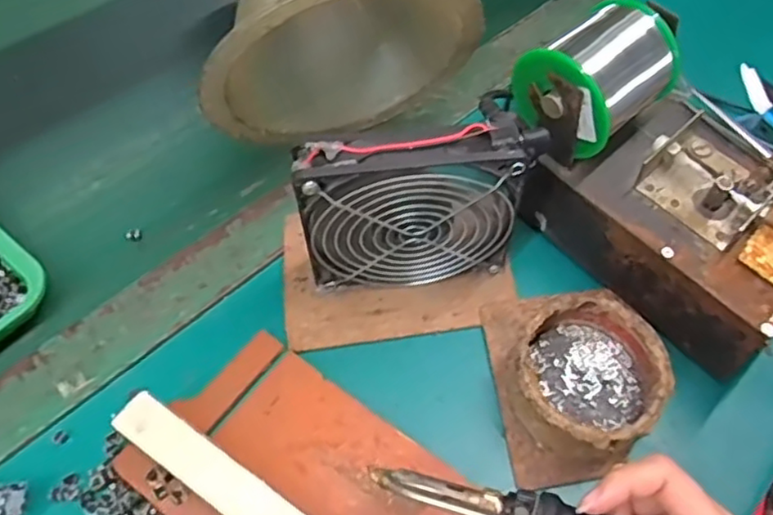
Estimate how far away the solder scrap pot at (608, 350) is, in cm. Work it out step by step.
Endpoints: (600, 290), (600, 450)
Real size ≈ 9.1 cm
Size in pixels = 450 − 290 = 160 px
Focal length ≈ 650 px
Distance from the camera = focal length × real size ÷ size in pixels = 650 × 9.1 ÷ 160 = 37.0 cm
